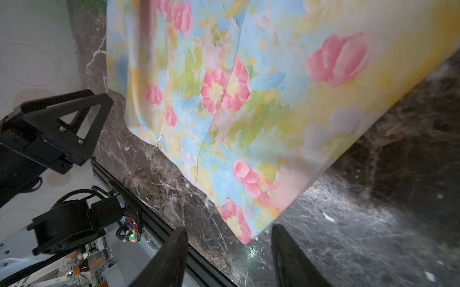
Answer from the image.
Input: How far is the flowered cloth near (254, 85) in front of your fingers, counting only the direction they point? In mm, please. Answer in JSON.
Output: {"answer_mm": 80}
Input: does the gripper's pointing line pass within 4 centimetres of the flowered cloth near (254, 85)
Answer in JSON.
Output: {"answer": false}
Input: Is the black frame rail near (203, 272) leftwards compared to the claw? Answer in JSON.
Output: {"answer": true}
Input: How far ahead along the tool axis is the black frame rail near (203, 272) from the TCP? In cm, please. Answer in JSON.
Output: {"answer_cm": 8.0}
